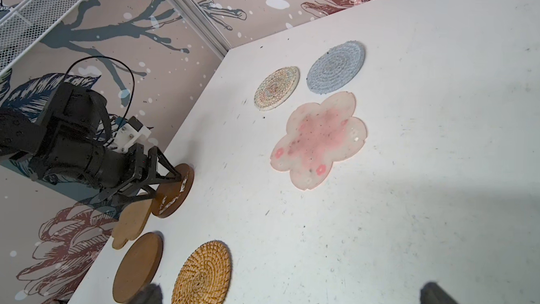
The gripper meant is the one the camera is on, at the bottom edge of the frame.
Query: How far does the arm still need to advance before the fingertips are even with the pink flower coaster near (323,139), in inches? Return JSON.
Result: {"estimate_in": 11.2}
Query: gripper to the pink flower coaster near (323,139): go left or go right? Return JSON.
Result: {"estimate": "right"}
